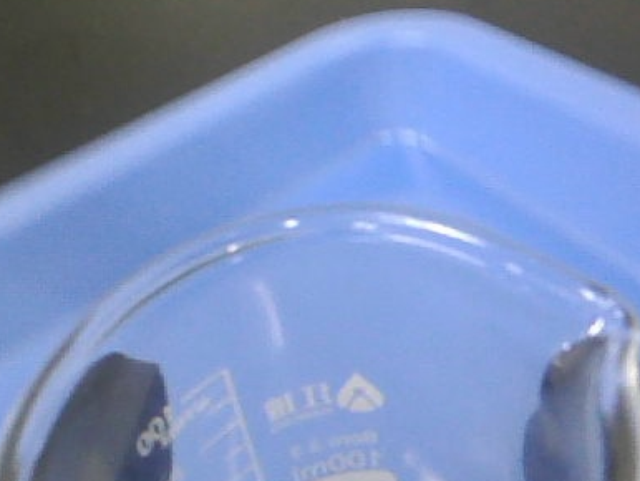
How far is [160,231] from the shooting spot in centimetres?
21.9

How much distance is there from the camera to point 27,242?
0.206 m

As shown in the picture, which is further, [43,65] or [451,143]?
[43,65]

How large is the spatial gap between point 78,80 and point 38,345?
0.495 ft

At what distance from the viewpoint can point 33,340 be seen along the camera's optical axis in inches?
8.30

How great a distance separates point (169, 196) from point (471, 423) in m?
0.125

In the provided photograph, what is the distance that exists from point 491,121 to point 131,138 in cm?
9.6

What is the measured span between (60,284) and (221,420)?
0.106 metres

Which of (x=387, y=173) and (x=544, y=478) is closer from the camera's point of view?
(x=544, y=478)

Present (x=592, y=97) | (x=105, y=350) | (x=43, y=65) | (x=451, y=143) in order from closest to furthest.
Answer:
(x=105, y=350) < (x=592, y=97) < (x=451, y=143) < (x=43, y=65)

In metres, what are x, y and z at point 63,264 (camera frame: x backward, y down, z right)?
(-0.210, 0.006, -0.064)

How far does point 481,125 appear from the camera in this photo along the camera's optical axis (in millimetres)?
221

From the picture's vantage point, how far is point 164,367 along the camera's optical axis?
0.111 m

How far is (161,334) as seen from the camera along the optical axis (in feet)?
0.359

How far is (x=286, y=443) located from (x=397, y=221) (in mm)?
39

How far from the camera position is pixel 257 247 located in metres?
0.113

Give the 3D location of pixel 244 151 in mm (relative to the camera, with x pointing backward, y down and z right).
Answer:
(-225, -24, -21)

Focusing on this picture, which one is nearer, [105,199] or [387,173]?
[105,199]

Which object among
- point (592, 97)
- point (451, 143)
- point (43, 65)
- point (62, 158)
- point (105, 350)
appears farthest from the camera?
point (43, 65)

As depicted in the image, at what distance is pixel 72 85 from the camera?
12.91 inches

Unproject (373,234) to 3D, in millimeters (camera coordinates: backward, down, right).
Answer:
(-113, -1, 7)

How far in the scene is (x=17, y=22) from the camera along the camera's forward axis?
0.382 meters
